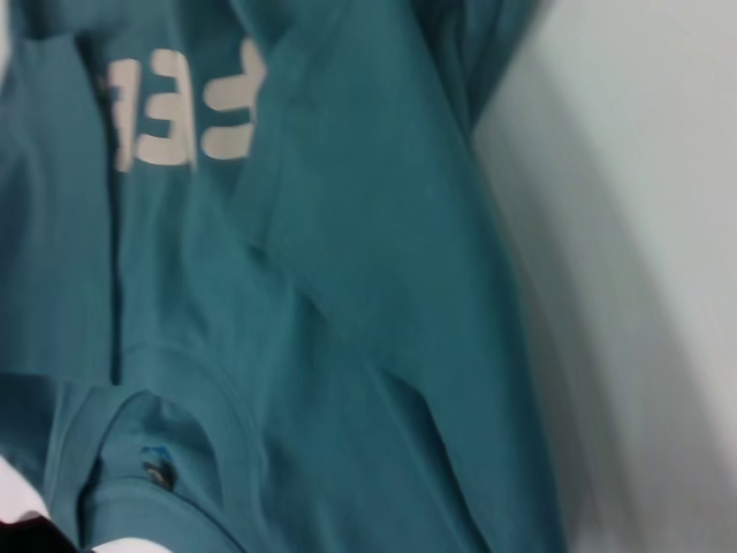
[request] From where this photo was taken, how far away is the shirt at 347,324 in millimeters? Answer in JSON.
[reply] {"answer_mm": 252}
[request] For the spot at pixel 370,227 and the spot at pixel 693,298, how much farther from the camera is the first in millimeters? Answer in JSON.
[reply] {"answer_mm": 58}
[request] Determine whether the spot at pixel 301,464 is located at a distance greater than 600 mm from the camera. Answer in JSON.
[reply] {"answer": false}
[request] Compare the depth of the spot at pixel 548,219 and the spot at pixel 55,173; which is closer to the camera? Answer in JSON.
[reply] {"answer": "spot at pixel 548,219"}
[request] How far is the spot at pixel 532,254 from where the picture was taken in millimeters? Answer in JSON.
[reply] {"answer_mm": 218}
